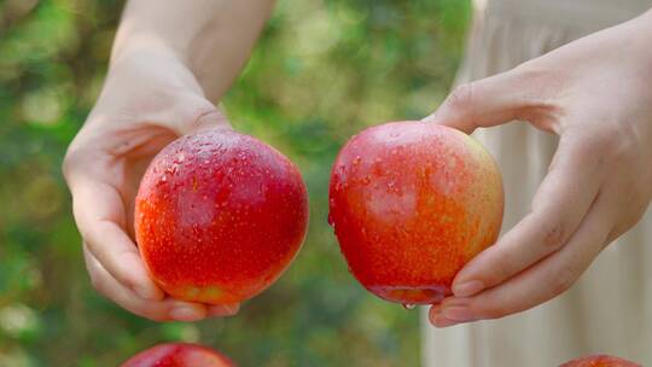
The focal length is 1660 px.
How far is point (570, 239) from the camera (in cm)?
67.7
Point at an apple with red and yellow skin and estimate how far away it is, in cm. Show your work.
Position in the image: (413, 208)
Edge pixels: (389, 299), (435, 126)
Span in the image = √((435 − 389)² + (299 − 126)²) = 179 px
True span ≈ 7.5 cm
Distance = focal length × true span ÷ span in the image = 1660 × 7.5 ÷ 179 = 69.6 cm
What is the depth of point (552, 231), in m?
0.664
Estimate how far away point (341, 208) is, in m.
0.704
